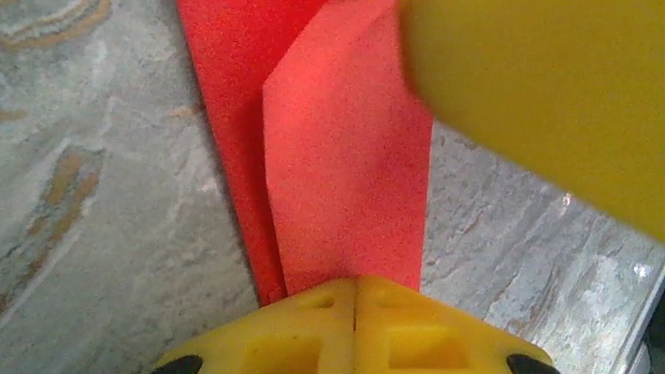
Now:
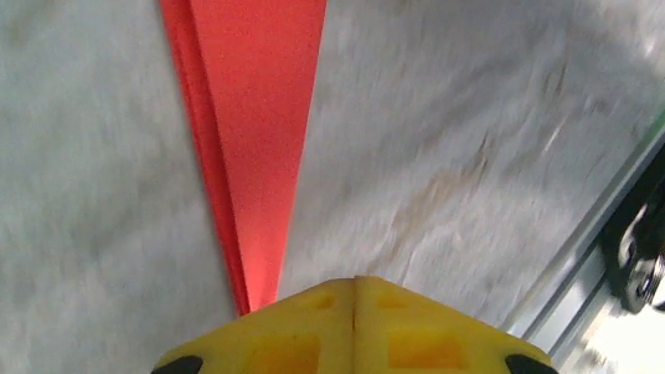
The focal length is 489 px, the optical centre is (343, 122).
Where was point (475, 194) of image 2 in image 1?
[542, 332]
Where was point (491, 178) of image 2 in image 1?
[557, 309]
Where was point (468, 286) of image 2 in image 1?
out of view
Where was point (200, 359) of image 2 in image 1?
on the gripper
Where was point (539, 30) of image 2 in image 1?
hidden
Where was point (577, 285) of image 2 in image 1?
out of view
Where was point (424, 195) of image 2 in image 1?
hidden
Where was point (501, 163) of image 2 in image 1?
[566, 289]
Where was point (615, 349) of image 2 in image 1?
out of view
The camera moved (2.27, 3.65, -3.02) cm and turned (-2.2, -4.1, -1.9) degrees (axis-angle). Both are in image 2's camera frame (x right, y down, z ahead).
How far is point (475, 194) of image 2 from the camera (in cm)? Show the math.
Match in image 1: (542, 332)
Lens distortion: small
With the camera's turn undone = (542, 332) rotated by (2.2, 4.1, 1.9) degrees = (573, 323)
Parallax in y = 323 - 194 = 129 px
Pixels from centre = 323 - 122 = 201 px
Depth = (focal length * move down - pixels from centre * move ahead) / parallax = (489 * 3.65 - 201 * (-3.02)) / 129 = (1784.85 - (-607.02)) / 129 = 2391.87 / 129 = 18.5 cm
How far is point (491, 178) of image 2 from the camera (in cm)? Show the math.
Match in image 1: (557, 309)
Lens distortion: small
With the camera's turn undone = (557, 309) rotated by (2.2, 4.1, 1.9) degrees = (590, 301)
Parallax in y = 301 - 178 = 123 px
Pixels from centre = 301 - 122 = 179 px
Depth = (focal length * move down - pixels from centre * move ahead) / parallax = (489 * 3.65 - 179 * (-3.02)) / 123 = (1784.85 - (-540.58)) / 123 = 2325.43 / 123 = 18.9 cm
